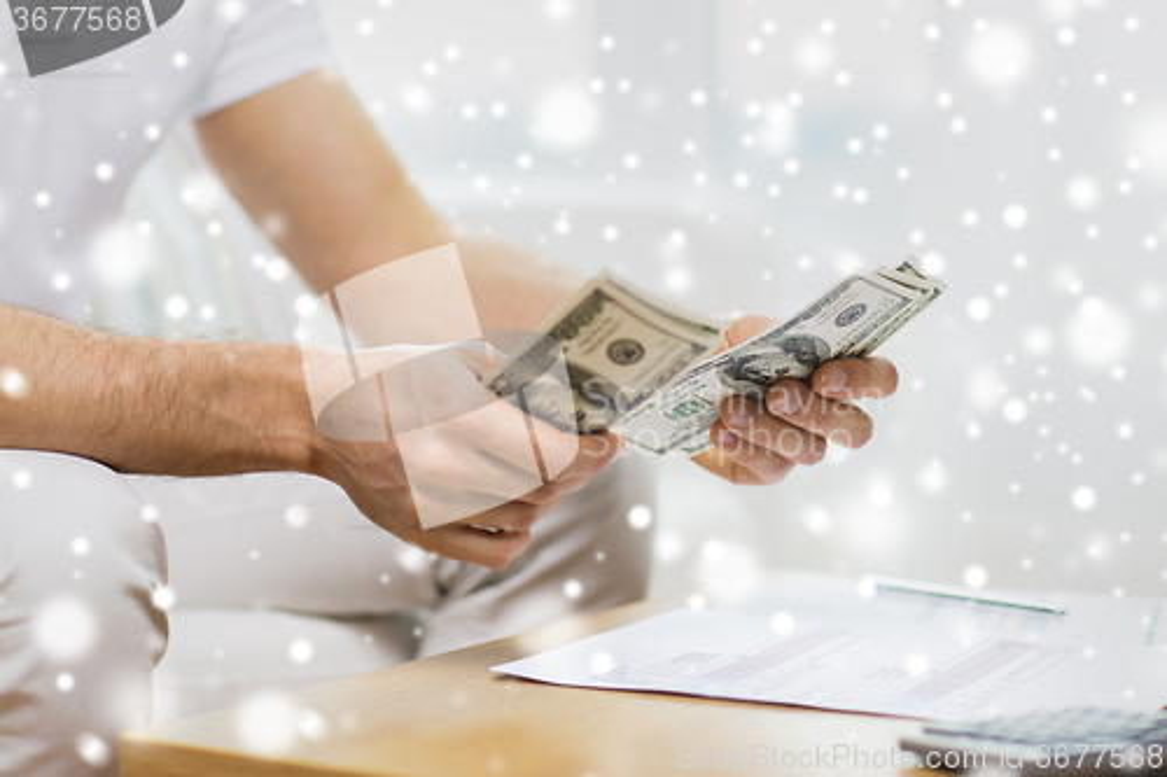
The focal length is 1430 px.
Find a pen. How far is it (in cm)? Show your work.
Pixel: (965, 593)
Endpoints: (869, 579), (1065, 610)
Size in the image = √((1065 − 869)² + (610 − 579)²) = 198 px
Actual size ≈ 11.5 cm
Distance = focal length × actual size / size in the image = 1430 × 11.5 / 198 = 83.1 cm
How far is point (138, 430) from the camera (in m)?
0.71
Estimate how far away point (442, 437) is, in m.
0.68
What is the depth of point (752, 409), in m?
0.79
